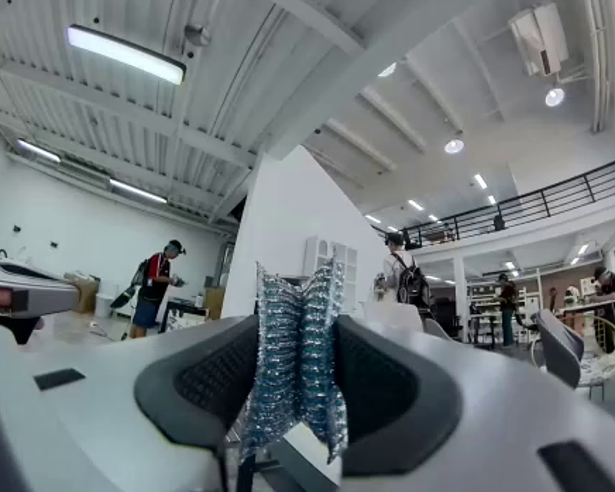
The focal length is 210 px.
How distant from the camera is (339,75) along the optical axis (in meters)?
1.241

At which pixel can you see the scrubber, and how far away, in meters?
(289, 364), 0.095 meters

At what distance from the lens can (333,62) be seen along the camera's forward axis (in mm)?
1265

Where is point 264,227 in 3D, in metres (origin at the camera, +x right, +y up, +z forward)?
(-0.437, 0.182, 2.130)

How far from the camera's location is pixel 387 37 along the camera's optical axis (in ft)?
2.978

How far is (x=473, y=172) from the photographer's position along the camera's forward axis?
16.502ft

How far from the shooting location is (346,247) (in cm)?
382.7

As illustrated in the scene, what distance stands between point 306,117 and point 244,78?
723mm

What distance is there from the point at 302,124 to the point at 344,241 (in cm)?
264.4

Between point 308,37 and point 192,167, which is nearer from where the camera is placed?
point 308,37

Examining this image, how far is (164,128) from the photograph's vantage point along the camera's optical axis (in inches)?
81.67

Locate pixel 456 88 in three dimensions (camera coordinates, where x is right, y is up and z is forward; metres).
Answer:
(3.901, 3.908, 3.915)

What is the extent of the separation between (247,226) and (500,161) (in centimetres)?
660.9

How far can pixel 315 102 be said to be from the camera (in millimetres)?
1493

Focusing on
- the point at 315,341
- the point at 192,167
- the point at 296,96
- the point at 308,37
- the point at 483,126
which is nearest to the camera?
the point at 315,341

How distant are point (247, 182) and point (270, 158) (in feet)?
2.576

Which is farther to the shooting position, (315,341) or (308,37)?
(308,37)

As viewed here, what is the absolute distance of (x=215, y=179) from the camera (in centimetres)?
346.9
